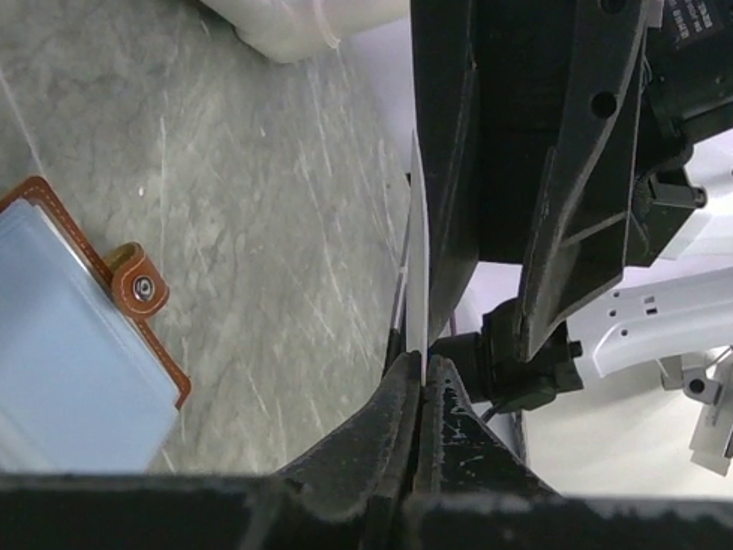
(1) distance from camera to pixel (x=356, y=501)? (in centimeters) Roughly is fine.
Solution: 7
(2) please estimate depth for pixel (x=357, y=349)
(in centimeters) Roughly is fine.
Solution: 48
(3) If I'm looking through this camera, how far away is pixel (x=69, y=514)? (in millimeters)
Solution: 35
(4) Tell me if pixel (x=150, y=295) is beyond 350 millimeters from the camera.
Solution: no
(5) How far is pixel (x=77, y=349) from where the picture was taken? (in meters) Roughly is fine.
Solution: 0.23
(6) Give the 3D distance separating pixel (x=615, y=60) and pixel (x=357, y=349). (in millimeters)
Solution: 329
